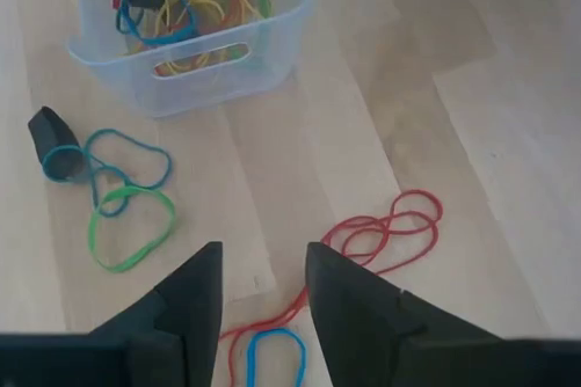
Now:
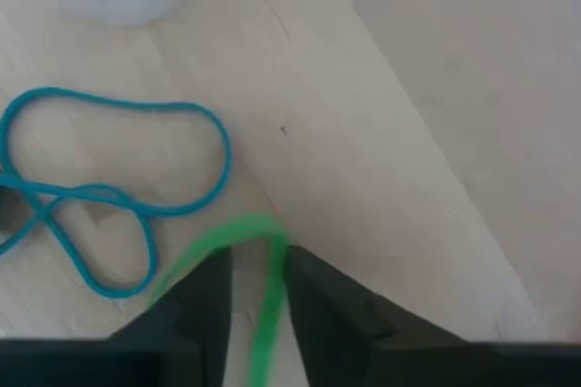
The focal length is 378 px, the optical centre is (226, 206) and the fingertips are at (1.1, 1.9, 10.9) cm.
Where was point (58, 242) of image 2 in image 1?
[91, 187]
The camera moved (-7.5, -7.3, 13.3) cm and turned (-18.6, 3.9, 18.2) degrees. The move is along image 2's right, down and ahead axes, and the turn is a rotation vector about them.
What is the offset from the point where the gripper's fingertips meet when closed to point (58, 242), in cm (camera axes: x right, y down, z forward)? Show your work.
Match in image 1: (91, 187)
Lens distortion: small
Without the rotation = (91, 187) rotated by (18.6, -3.9, -18.2) degrees = (34, 110)
Parallax in y = 110 − 242 = -132 px
Pixels from centre = 110 − 206 = -96 px
Depth = (focal length × move down − pixels from centre × move ahead) / parallax = (378 × (-7.3) − (-96) × 13.3) / (-132) = (-2759.4 − (-1276.8)) / (-132) = -1482.6 / (-132) = 11.2 cm
Right of the camera = (x − centre x) × depth / focal length = (58 − 226) × 11.2 / 378 = -5.0 cm
Down from the camera = (y − centre y) × depth / focal length = (242 − 206) × 11.2 / 378 = 1.1 cm
From the fingertips = (right, down, depth) − fingertips = (-5.0, 1.1, 11.2) − (1.1, 1.9, 10.9) = (-6.1, -0.8, 0.3) cm
Would the fingertips close on that exact spot? no
